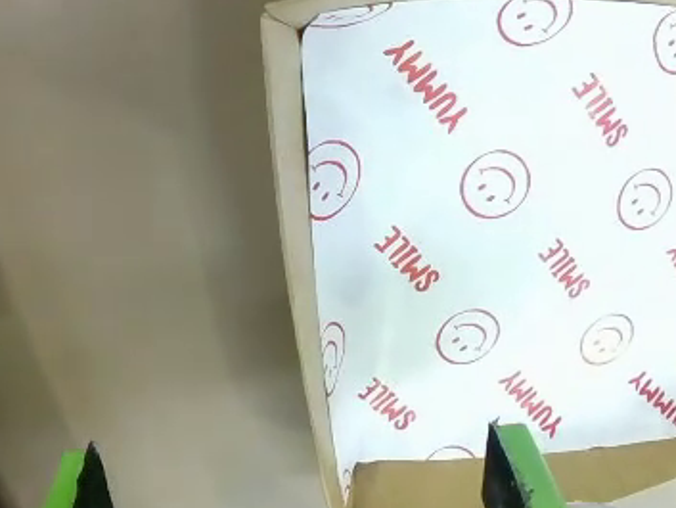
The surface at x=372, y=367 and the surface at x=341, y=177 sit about 0.055 meters from each other.
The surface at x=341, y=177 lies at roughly 0.157 meters from the camera.
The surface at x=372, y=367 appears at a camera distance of 0.184 meters.
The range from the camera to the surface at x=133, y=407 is 0.180 meters.
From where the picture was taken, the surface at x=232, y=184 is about 0.157 meters away.
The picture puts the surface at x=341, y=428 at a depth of 0.191 meters.
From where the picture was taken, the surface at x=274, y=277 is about 0.169 meters away.
